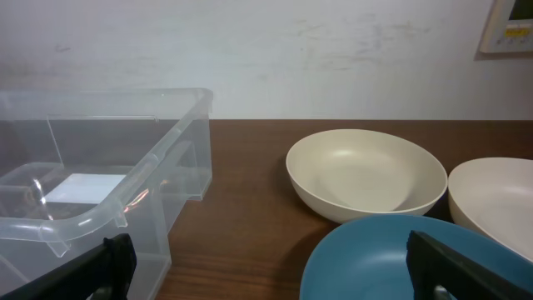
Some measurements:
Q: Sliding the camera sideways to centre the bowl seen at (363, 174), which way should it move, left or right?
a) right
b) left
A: a) right
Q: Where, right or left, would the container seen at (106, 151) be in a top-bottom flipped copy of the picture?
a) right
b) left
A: b) left
